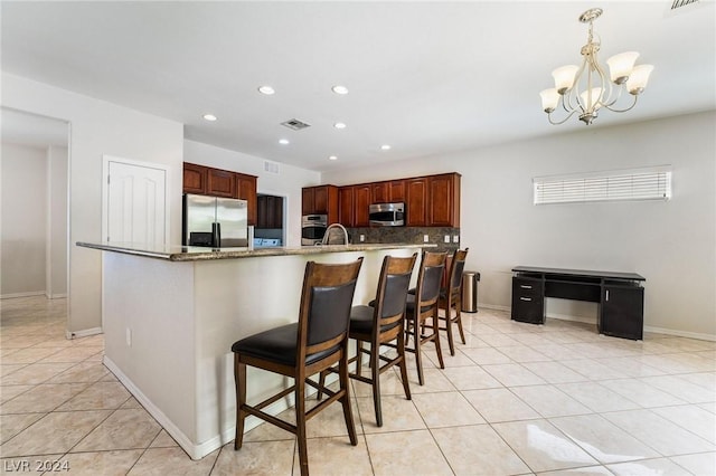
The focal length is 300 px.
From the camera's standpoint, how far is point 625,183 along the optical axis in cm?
402

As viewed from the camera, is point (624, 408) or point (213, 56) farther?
point (213, 56)

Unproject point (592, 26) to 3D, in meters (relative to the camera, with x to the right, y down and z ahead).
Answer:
(1.66, -1.50, 2.13)

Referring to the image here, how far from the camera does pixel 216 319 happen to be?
5.39 feet

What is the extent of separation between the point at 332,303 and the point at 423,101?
9.03 ft

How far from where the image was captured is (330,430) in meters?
1.79

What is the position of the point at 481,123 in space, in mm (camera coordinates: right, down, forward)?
(1645, -1526, 4008)

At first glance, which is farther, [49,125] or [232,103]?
[49,125]

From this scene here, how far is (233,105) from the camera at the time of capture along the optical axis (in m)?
3.51

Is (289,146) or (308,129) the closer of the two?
(308,129)

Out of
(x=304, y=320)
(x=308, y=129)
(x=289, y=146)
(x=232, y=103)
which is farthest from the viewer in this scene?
(x=289, y=146)

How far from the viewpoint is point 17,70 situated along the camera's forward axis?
111 inches

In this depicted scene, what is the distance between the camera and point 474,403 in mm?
2115

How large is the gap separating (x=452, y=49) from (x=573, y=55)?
1.01m

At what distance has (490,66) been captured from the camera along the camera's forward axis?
2.63m

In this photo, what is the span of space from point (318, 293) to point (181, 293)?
2.63 ft

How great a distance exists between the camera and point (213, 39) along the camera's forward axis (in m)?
2.31

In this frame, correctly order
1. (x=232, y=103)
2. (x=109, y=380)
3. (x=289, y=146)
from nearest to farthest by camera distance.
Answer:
(x=109, y=380) < (x=232, y=103) < (x=289, y=146)

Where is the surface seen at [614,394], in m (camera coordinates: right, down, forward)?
(1.93, 1.18, 2.27)

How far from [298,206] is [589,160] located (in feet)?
17.2

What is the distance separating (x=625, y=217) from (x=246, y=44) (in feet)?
16.1

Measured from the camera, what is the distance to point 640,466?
1551mm

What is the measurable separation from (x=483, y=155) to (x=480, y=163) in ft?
0.44
